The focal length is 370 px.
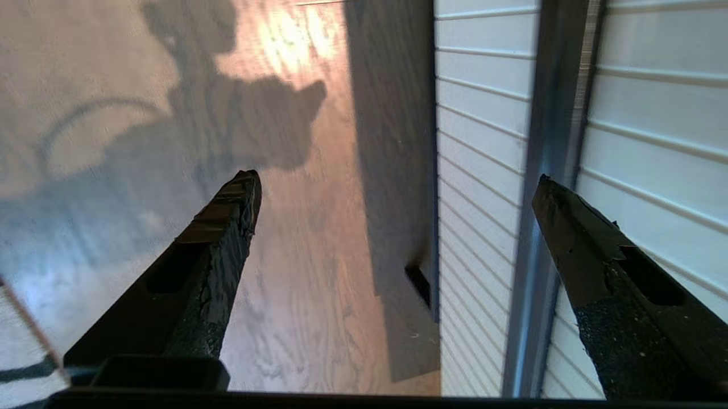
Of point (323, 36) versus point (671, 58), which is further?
point (323, 36)

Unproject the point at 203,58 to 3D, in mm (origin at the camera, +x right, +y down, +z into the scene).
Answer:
(-155, -141, 347)

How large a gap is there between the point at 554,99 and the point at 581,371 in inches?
5.40

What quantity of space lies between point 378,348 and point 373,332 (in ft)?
0.116

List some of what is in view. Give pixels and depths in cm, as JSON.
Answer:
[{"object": "cabinet drawer", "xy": [483, 171], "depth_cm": 24.7}, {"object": "wooden floor", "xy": [307, 273], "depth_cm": 47.3}, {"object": "long dark handle bar", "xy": [540, 141], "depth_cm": 16.7}]

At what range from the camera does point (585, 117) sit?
152mm

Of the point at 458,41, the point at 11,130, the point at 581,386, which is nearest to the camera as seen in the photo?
the point at 581,386

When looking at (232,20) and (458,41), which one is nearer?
(458,41)

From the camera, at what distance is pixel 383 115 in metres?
0.417

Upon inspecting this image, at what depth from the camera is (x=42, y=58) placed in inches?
12.41

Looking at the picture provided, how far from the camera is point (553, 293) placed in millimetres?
191

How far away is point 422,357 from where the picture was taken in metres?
0.595

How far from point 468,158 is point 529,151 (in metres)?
0.087

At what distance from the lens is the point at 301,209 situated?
17.15 inches

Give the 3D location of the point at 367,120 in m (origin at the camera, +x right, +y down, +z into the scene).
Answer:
(0.001, -0.097, 0.414)

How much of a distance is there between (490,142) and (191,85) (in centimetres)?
28.7

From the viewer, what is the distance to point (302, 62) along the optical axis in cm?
37.1

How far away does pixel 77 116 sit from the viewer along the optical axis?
1.111ft
